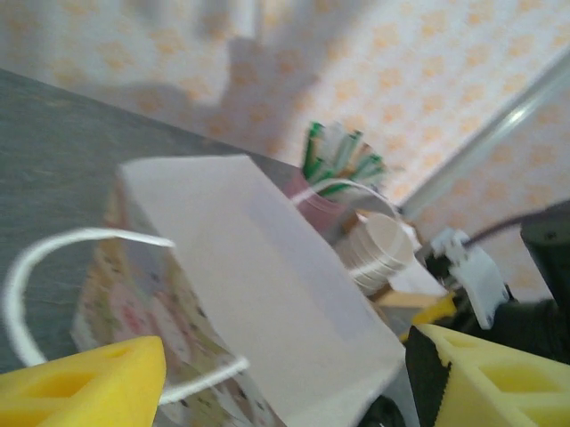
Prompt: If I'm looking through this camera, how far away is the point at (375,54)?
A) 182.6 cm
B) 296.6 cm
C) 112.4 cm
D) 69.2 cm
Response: D

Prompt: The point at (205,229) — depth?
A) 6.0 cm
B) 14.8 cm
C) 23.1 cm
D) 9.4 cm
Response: C

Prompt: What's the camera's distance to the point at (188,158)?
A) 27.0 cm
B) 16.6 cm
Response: A

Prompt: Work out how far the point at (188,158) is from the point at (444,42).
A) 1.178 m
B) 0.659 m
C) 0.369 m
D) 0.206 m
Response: B

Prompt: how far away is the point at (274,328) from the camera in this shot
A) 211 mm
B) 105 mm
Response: A

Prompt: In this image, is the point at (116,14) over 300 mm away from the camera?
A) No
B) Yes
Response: B

